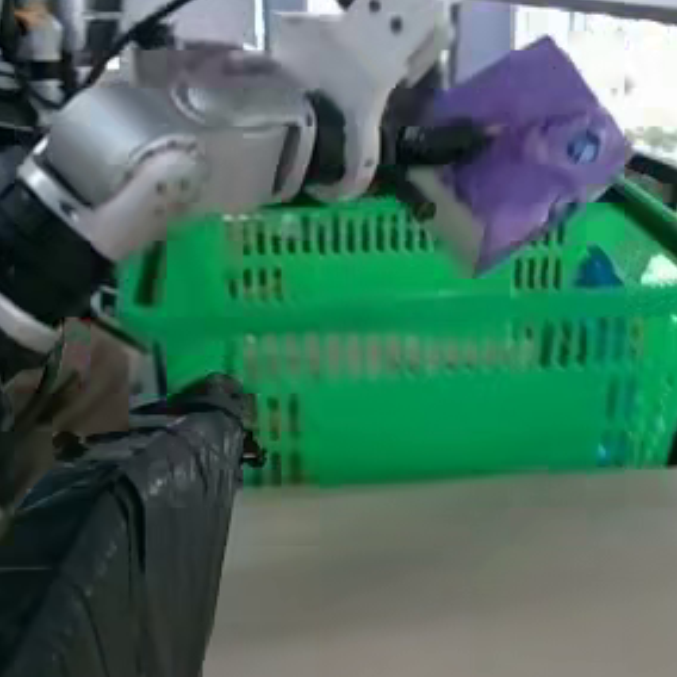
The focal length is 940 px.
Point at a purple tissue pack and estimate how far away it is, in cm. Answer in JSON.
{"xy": [559, 151], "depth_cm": 48.1}
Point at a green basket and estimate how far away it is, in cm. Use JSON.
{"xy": [415, 365], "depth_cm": 58.4}
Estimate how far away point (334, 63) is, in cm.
42.6
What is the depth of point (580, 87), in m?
0.480
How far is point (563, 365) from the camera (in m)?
0.606
